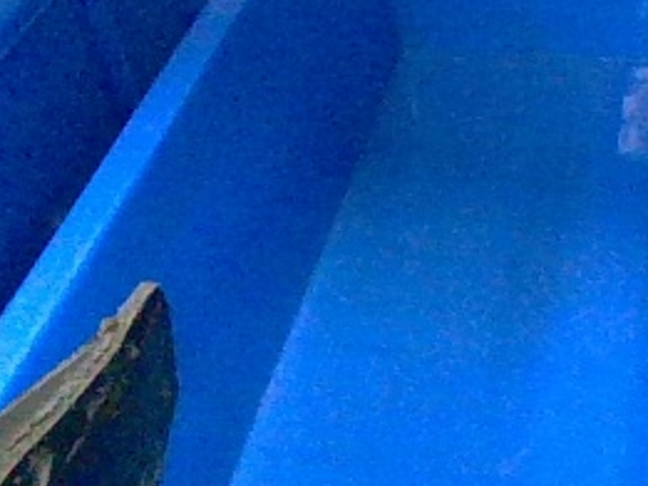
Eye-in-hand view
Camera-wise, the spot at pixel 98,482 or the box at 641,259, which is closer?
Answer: spot at pixel 98,482
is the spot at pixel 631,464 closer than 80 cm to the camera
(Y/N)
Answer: Y
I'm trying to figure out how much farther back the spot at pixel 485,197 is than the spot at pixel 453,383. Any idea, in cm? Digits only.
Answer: 9.3
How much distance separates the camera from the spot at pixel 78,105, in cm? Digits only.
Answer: 54.9
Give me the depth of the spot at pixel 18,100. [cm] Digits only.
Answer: 50.1
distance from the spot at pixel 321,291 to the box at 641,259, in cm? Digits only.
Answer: 17.7
